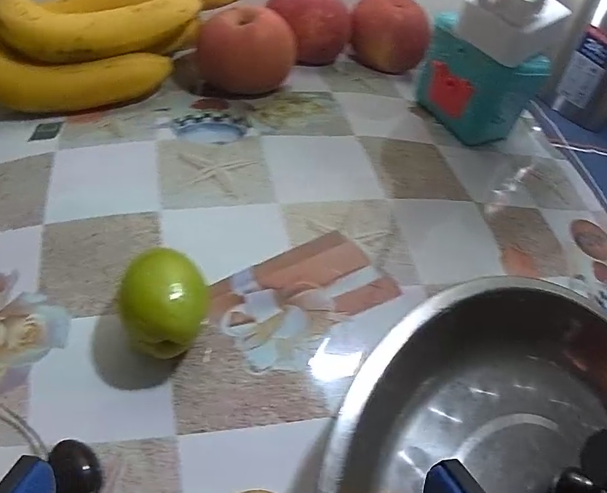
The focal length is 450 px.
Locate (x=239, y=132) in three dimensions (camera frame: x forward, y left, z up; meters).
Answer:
(0.291, 0.041, 0.077)

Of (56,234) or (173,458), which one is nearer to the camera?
(173,458)

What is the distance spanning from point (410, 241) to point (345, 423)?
0.131m

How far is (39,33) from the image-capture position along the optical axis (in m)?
0.252

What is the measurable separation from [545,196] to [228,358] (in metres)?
0.278

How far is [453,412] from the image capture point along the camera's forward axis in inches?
7.73

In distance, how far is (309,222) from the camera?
25.1 centimetres

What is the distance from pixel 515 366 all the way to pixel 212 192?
0.194 metres

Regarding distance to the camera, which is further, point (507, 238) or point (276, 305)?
point (507, 238)

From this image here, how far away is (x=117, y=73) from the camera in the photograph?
28.0cm

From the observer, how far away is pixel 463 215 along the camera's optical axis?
0.918ft

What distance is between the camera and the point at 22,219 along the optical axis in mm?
220

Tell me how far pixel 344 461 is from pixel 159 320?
8.8 centimetres

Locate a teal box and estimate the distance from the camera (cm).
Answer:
[482, 89], 30.0 cm

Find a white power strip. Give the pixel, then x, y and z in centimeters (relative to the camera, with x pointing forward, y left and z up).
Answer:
(511,16), at (23.9, -13.6, 15.2)

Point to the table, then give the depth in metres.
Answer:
(95, 193), 0.239 metres

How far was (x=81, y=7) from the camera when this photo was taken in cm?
28.2

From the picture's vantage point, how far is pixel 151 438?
165 mm

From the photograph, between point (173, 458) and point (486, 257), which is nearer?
point (173, 458)

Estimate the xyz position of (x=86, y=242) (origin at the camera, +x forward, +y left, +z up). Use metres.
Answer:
(0.218, 0.114, 0.005)
